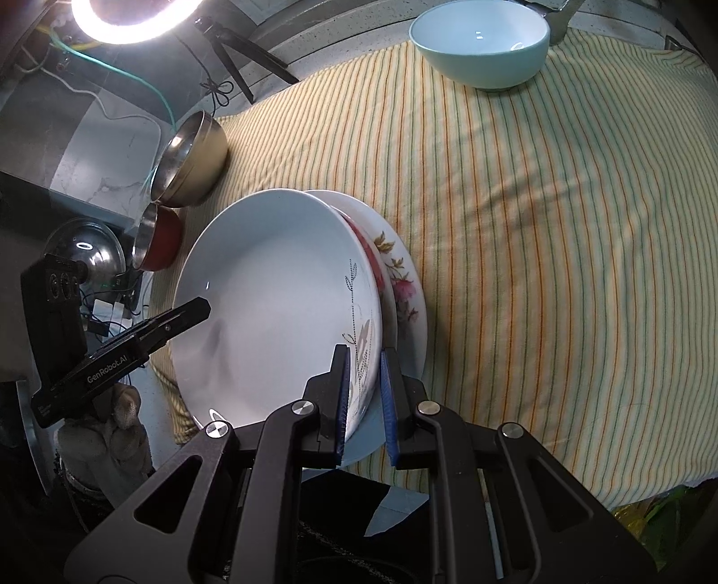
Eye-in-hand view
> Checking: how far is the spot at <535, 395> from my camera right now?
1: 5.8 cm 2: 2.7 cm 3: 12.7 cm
3
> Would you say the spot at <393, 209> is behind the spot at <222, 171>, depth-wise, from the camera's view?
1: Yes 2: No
2
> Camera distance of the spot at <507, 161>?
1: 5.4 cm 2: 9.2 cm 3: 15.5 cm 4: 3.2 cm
3
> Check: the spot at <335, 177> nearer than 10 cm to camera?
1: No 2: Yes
1
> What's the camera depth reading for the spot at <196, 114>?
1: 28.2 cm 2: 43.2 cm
1
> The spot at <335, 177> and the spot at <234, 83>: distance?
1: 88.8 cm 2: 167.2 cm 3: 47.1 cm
3
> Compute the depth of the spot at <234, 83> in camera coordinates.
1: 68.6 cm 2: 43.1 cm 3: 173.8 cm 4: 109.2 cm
2
